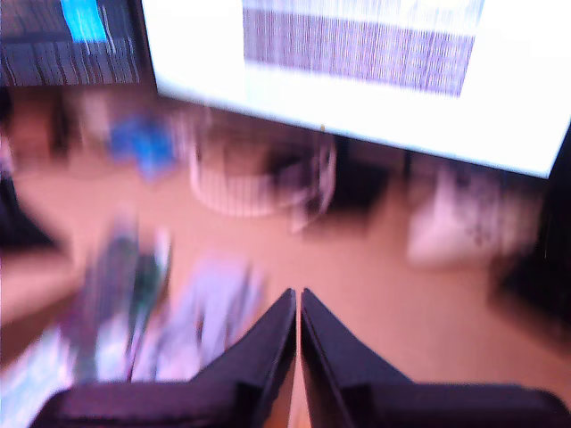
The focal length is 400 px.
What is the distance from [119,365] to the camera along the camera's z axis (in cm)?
38.2

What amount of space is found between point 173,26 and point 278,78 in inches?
6.44

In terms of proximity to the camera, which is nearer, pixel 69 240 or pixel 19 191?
pixel 69 240

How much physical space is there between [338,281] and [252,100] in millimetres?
273

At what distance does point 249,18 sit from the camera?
48.9 cm

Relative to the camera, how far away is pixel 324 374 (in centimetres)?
8.6

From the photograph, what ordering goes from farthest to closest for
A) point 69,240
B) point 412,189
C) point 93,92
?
point 93,92 → point 412,189 → point 69,240

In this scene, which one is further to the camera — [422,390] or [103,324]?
[103,324]

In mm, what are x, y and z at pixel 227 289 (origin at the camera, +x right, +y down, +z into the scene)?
(-66, 75, 415)

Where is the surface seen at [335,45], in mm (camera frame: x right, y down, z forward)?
(50, -196, 463)

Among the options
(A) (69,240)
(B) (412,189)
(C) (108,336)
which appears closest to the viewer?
(C) (108,336)

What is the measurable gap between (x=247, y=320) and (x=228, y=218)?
0.564 feet

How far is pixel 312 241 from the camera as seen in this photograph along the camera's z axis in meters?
0.511

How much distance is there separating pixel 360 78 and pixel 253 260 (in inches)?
9.83

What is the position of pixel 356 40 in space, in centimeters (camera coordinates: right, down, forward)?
(7.2, -19.5, 45.0)

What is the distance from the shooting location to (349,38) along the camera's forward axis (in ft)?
1.483

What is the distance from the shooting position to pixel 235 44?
517 millimetres

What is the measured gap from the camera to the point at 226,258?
490mm

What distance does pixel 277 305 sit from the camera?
0.380 feet

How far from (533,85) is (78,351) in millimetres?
513

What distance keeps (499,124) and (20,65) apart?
0.690 meters

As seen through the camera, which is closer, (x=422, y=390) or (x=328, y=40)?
(x=422, y=390)

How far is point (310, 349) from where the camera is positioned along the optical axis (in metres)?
0.103
